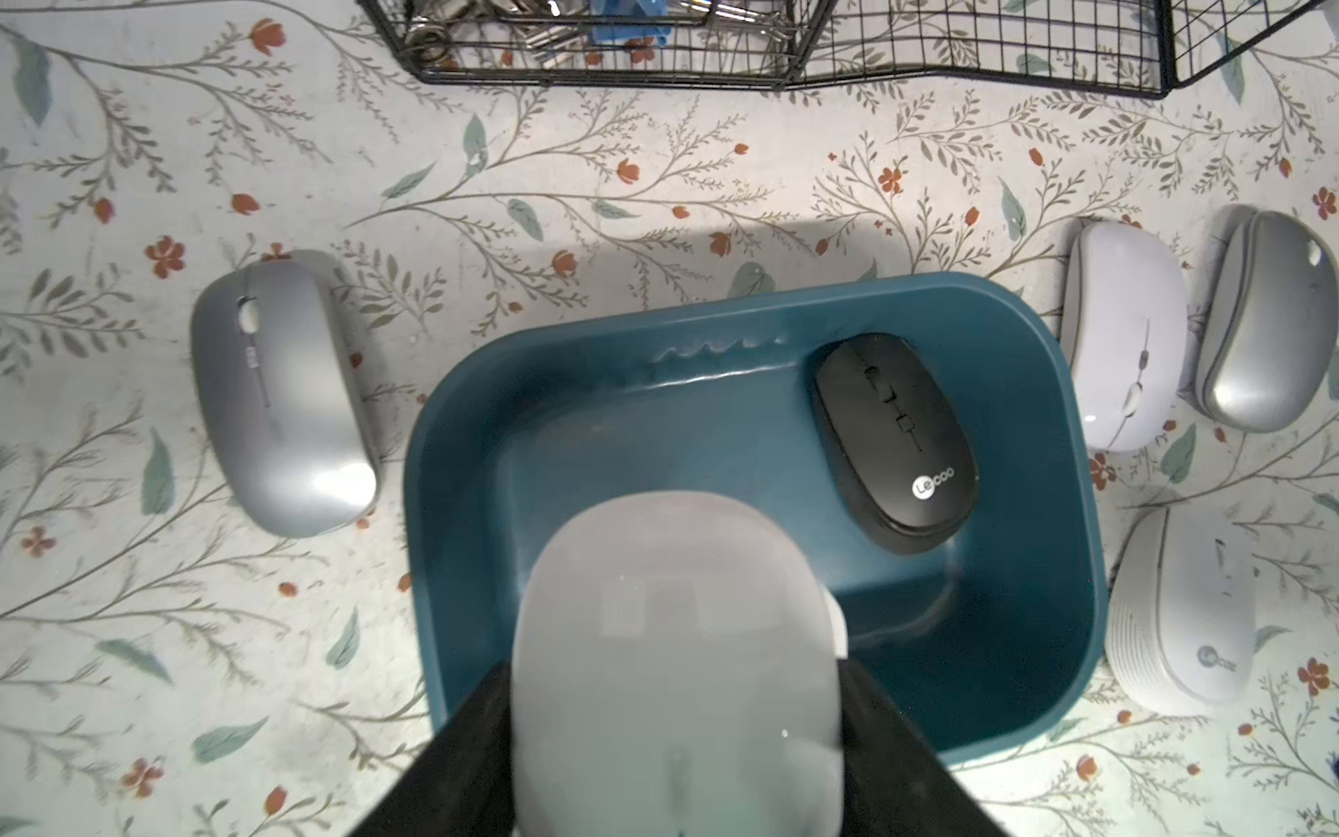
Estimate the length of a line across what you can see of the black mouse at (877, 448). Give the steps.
Real span ≈ 6.0 cm
Endpoints: (828, 468), (956, 417)
Span in the image = √((956 - 828)² + (468 - 417)²) = 138 px
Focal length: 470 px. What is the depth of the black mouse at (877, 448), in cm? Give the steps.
Distance from the camera = focal length · real span / span in the image = 470 · 6.0 / 138 = 20.4 cm
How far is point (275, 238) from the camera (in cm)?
21.4
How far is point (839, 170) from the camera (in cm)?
24.1
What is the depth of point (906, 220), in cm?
24.3
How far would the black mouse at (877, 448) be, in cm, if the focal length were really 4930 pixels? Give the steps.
Distance from the camera = focal length · real span / span in the image = 4930 · 6.0 / 138 = 214.3 cm
